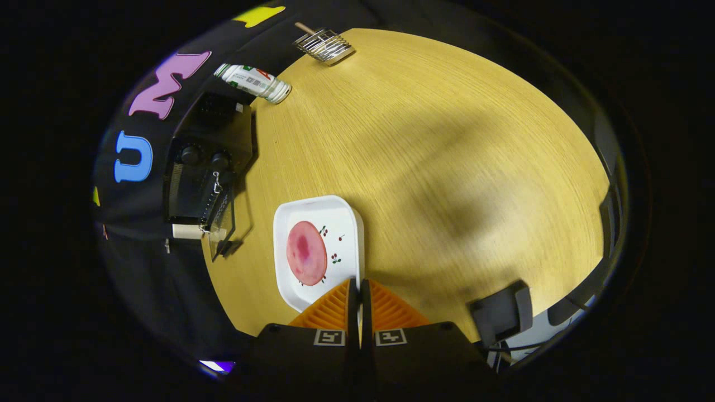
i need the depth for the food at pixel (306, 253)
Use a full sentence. By my estimate, the food at pixel (306, 253) is 20.2 cm from the camera.
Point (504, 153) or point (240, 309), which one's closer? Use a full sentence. Point (240, 309) and point (504, 153) differ in depth, and the closer of them is point (504, 153).
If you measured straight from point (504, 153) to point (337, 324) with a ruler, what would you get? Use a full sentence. The straight-line distance between point (504, 153) and point (337, 324) is 20.7 cm.
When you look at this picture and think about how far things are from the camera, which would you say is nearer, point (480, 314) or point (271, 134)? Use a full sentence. Point (480, 314) and point (271, 134) differ in depth, and the closer of them is point (480, 314).
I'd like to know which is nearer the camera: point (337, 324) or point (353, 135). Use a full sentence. Between point (353, 135) and point (337, 324), the nearer to the camera turns out to be point (337, 324).
